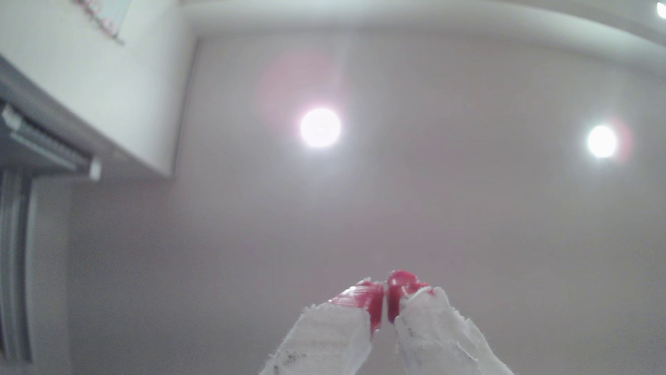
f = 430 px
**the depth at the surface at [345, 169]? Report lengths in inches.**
30 inches.

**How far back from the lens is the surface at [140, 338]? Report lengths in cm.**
73 centimeters.

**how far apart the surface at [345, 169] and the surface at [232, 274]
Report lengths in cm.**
28 centimeters.

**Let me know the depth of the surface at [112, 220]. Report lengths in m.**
0.75 meters.

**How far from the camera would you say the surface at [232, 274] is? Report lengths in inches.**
29 inches.

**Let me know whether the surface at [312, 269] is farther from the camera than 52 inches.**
No.

